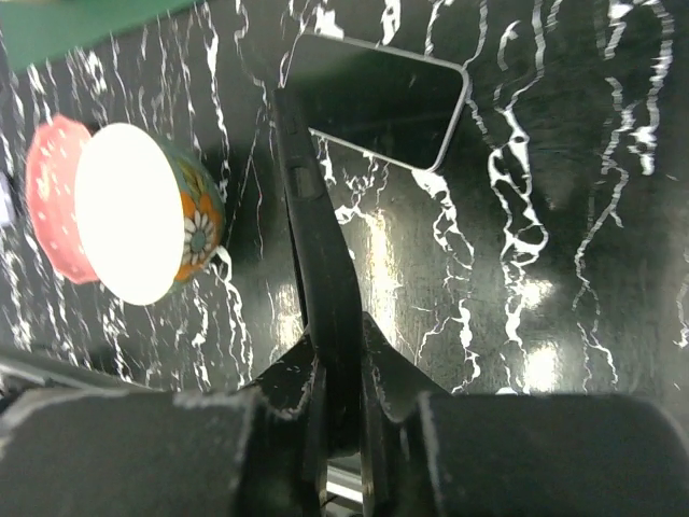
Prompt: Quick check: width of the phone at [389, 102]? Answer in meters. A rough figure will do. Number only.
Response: 0.07

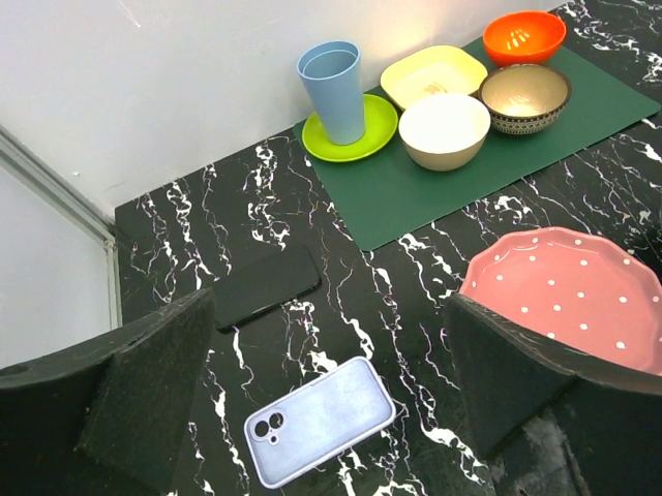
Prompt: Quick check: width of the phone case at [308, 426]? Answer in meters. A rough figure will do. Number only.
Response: 0.08

